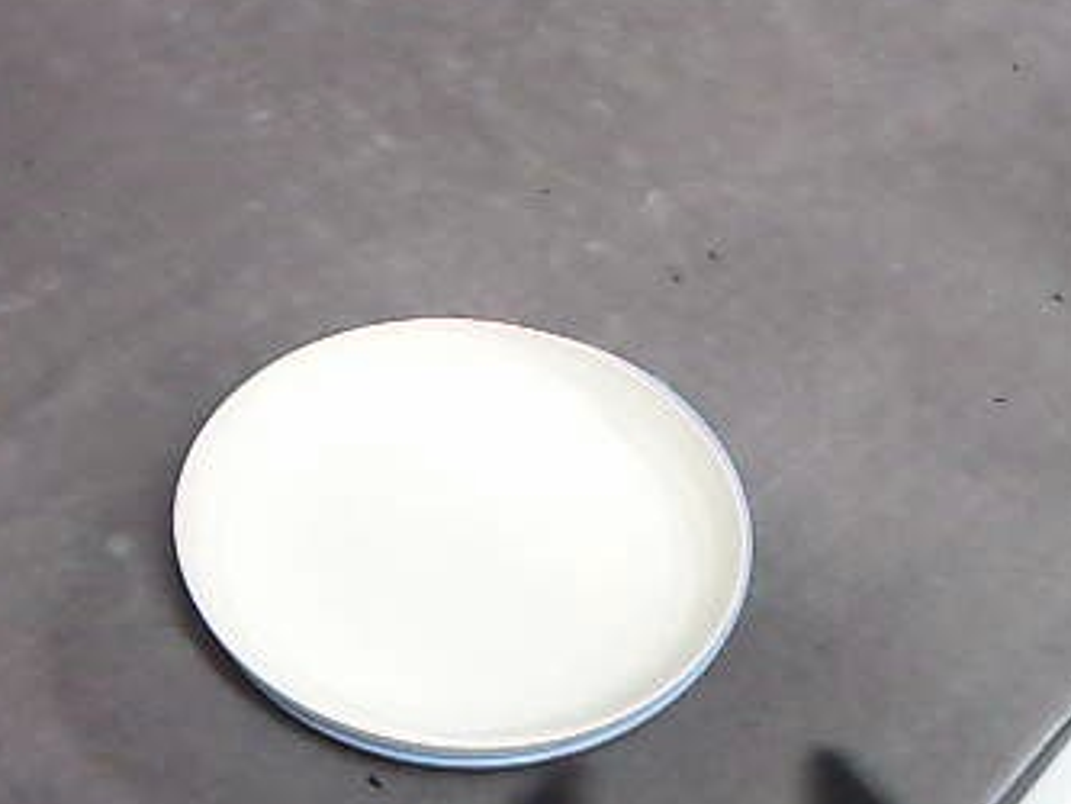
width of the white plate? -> 0.207 m.
